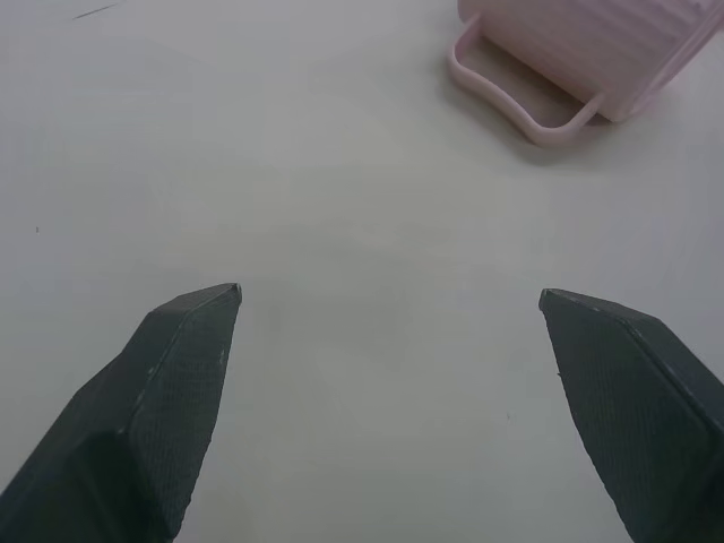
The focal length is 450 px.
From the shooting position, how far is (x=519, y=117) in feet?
0.654

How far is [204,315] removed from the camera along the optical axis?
8.0 centimetres

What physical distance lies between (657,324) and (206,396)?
0.257ft

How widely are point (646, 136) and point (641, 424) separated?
182 mm

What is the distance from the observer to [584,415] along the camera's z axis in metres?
0.082

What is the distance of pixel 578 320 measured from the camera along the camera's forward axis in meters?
0.086

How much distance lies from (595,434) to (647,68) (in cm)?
16.3

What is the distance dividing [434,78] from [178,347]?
19.3 cm

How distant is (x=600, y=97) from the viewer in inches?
7.56

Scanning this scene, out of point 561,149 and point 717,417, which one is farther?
point 561,149

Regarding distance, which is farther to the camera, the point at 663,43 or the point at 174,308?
the point at 663,43

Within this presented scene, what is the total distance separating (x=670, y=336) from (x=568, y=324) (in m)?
0.021

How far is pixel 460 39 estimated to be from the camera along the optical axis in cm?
21.2

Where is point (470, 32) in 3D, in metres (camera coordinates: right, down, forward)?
(0.052, -0.117, 0.214)

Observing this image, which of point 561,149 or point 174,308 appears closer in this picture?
point 174,308

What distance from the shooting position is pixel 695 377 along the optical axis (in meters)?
0.062

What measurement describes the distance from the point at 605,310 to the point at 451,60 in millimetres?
170

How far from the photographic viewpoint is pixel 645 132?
0.201m

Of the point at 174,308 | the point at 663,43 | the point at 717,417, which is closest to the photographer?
the point at 717,417

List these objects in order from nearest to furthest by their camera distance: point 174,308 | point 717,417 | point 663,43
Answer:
point 717,417 → point 174,308 → point 663,43

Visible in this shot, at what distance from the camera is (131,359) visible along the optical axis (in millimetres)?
64

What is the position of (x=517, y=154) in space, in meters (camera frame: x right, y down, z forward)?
(0.069, -0.053, 0.198)

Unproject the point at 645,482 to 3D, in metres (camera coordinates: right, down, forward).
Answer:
(0.042, 0.031, 0.065)
